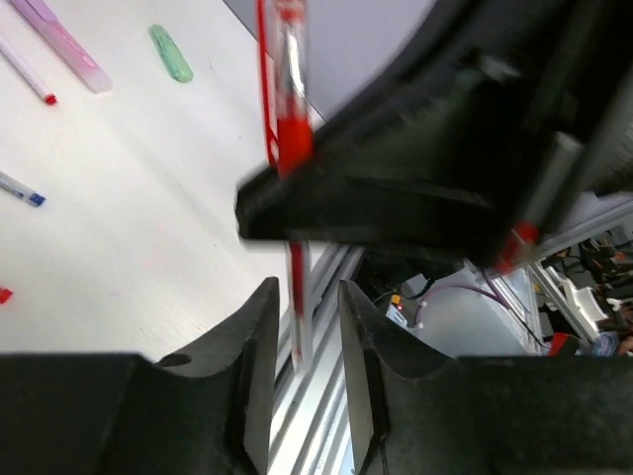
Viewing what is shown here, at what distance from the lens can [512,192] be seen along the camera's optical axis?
0.120 m

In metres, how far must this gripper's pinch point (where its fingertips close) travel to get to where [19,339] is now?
0.221

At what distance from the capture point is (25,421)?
0.102 ft

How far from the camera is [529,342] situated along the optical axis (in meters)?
0.906

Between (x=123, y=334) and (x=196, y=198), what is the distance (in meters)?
0.167

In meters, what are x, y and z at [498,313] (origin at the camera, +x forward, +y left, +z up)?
(0.853, -0.403, -0.160)

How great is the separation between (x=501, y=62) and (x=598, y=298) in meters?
1.491

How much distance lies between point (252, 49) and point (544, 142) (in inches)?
25.66

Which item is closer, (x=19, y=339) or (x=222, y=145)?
(x=19, y=339)

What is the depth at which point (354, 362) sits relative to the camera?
0.314ft

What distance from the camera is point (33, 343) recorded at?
252mm

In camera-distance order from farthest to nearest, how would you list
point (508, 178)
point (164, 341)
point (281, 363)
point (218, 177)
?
point (218, 177)
point (281, 363)
point (164, 341)
point (508, 178)

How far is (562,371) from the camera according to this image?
34 mm

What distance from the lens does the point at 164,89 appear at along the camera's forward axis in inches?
18.09

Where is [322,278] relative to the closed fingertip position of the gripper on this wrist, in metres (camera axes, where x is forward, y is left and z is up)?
(0.346, -0.008, -0.029)

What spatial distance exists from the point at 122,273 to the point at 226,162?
0.669 ft

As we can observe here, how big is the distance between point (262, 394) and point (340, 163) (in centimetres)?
6.6

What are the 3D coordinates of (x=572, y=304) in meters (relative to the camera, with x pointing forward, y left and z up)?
(1.275, -0.849, -0.211)

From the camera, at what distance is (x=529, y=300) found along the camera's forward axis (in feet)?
3.461

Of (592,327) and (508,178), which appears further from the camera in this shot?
(592,327)

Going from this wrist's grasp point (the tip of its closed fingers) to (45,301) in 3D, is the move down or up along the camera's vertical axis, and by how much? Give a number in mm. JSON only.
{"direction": "down", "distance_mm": 23}

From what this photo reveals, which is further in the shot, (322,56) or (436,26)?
(322,56)

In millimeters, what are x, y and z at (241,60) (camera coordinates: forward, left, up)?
(619, 123, 291)

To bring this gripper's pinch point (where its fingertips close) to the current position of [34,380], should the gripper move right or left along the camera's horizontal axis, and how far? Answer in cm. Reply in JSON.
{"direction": "left", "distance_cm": 2.3}

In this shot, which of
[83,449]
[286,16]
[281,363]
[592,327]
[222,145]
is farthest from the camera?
[592,327]

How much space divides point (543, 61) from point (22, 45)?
1.441ft

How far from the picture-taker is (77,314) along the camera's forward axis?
0.914 feet
